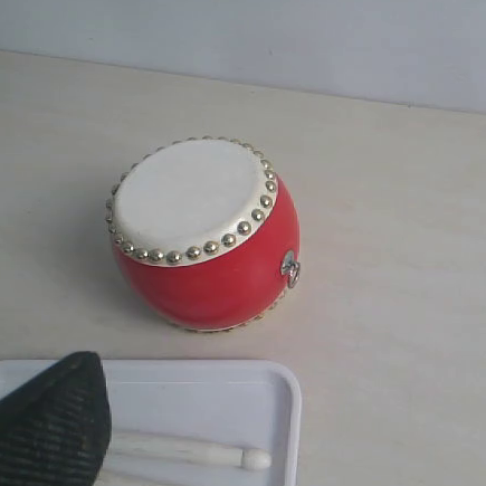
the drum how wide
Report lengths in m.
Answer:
0.131 metres
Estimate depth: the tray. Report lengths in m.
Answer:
0.394 metres
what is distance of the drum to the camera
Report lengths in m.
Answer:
0.367 metres
